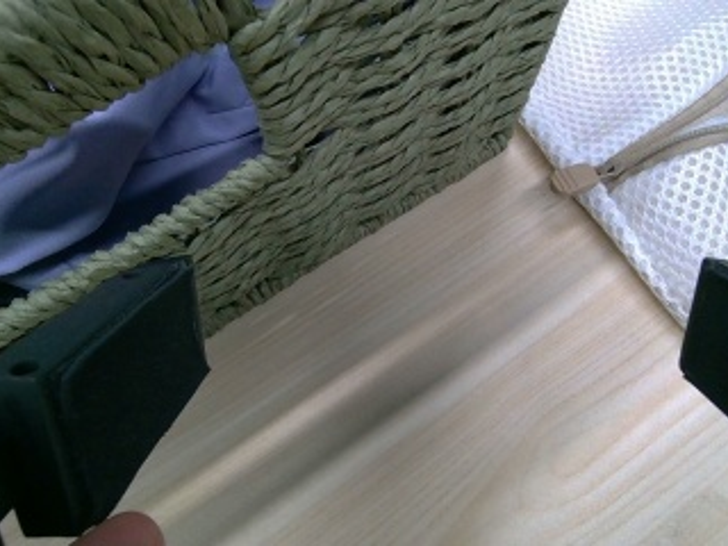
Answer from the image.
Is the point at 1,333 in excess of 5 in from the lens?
No.
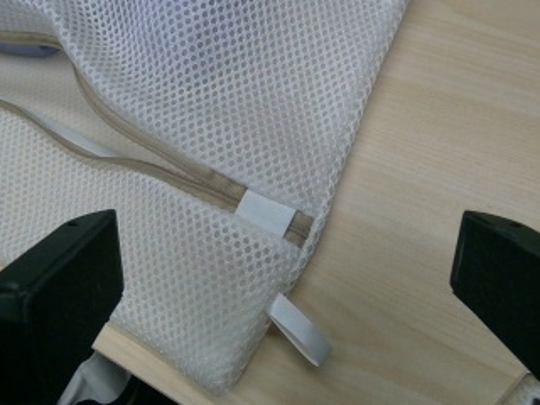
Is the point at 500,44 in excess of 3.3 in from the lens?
Yes.
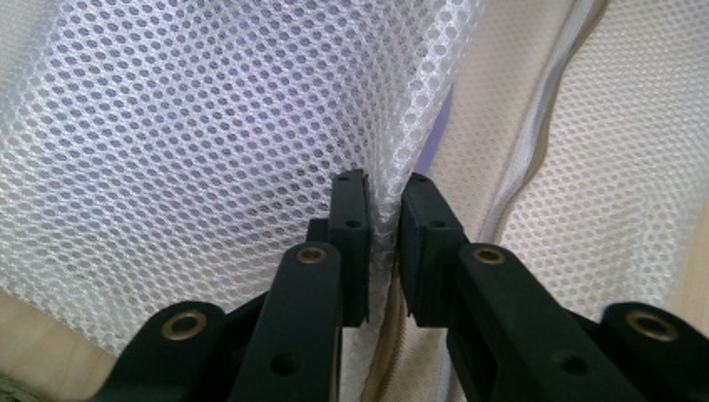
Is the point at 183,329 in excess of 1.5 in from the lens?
Yes.
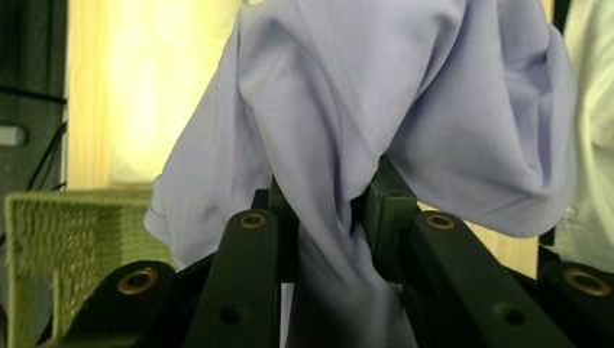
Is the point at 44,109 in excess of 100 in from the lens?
No.
